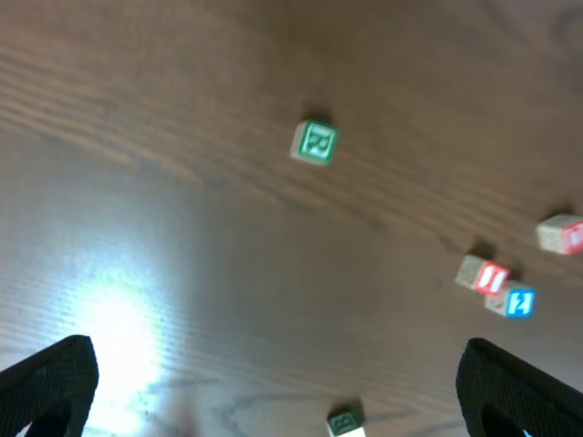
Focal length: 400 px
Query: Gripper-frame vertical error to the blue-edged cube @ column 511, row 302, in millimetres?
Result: Down: 176 millimetres
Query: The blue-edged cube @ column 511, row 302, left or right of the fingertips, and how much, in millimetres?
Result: Right: 239 millimetres
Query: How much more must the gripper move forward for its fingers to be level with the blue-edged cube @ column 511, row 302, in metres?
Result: 0.245 metres
